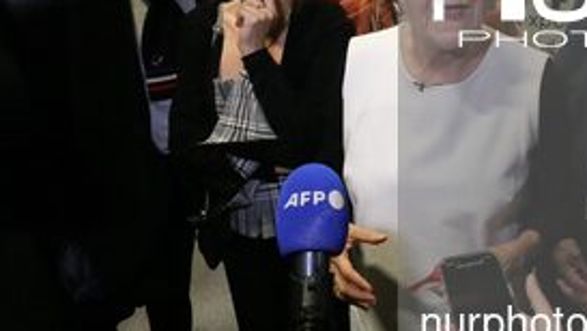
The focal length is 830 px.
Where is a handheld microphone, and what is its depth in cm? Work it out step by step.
Location: (312, 220)
Endpoints: (304, 282), (317, 164)
Span in pixels = √((317 − 304)² + (282 − 164)²) = 119 px
True span ≈ 11.4 cm
Depth = focal length × true span ÷ span in pixels = 830 × 11.4 ÷ 119 = 79.5 cm
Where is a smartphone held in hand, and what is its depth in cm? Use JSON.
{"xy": [487, 317], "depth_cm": 93.1}
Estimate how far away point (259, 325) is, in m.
1.51
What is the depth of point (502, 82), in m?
1.09
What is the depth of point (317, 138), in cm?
129.7
